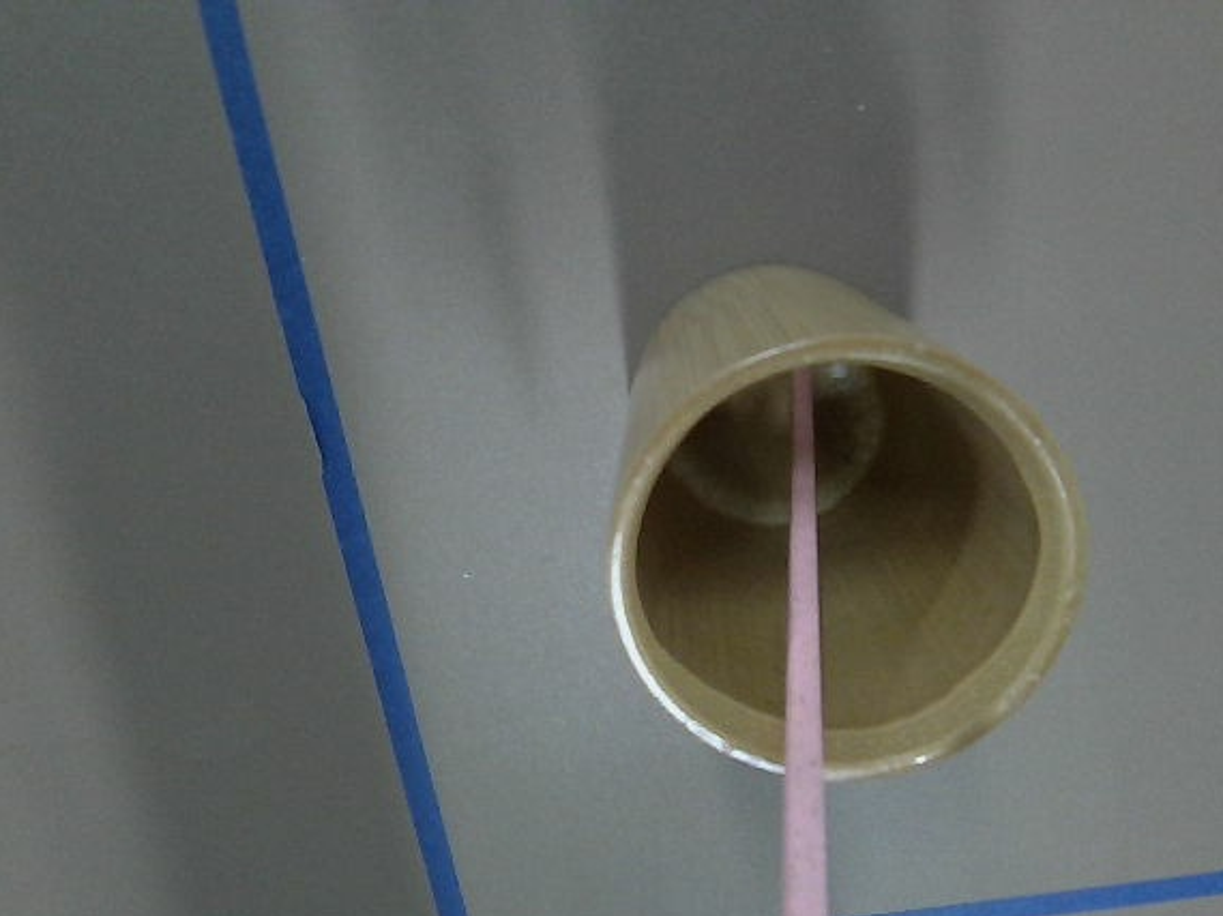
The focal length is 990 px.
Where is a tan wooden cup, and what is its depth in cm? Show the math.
Pixel: (998, 558)
Edge pixels: (695, 734), (948, 354)
Size in the image = √((948 - 695)² + (734 - 354)²) = 457 px
Actual size ≈ 7.4 cm
Depth = focal length · actual size / size in the image = 990 · 7.4 / 457 = 16.0 cm
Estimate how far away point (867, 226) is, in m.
0.27
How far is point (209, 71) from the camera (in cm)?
26.1
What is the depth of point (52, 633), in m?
0.31
